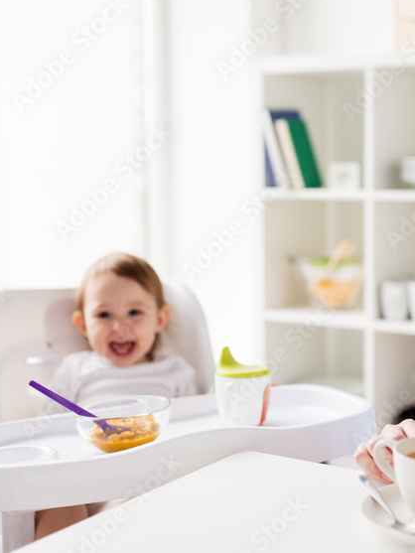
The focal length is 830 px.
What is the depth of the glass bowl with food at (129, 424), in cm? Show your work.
Opposite edges: (77, 430), (170, 412)
Actual size parallel to the image plane ≈ 15.3 cm
Size in pixels = √((170 - 77)² + (430 - 412)²) = 95 px
Depth = focal length · actual size / size in pixels = 830 · 15.3 / 95 = 133.7 cm
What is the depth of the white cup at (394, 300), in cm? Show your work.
Opposite edges: (394, 280), (394, 320)
Actual size parallel to the image plane ≈ 11.8 cm
Size in pixels = 320 - 280 = 40 px
Depth = focal length · actual size / size in pixels = 830 · 11.8 / 40 = 244.8 cm
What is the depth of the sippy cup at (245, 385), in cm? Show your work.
Opposite edges: (228, 347), (228, 423)
Actual size parallel to the image plane ≈ 13.4 cm
Size in pixels = 423 - 347 = 76 px
Depth = focal length · actual size / size in pixels = 830 · 13.4 / 76 = 146.3 cm
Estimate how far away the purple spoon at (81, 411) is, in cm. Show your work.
Opposite edges: (28, 383), (118, 432)
Actual size parallel to the image plane ≈ 17.1 cm
Size in pixels = √((118 - 28)² + (432 - 383)²) = 102 px
Depth = focal length · actual size / size in pixels = 830 · 17.1 / 102 = 139.1 cm
